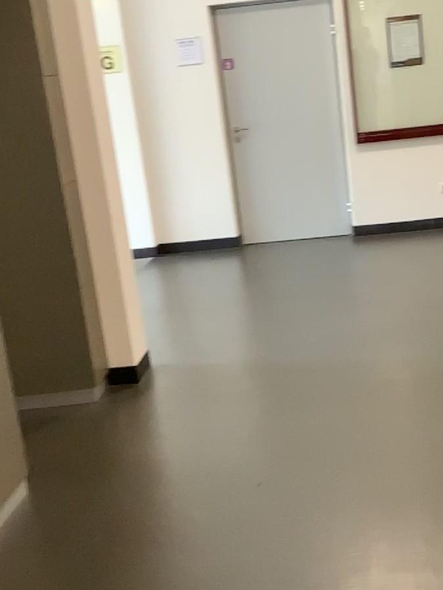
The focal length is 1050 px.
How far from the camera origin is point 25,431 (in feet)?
16.0

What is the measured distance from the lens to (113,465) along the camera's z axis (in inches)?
172

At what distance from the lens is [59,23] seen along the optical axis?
4990 mm

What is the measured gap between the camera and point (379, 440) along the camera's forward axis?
4.26 metres

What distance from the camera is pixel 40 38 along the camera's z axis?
16.2 ft

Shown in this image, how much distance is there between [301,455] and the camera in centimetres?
422

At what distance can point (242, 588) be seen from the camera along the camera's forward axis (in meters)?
3.19
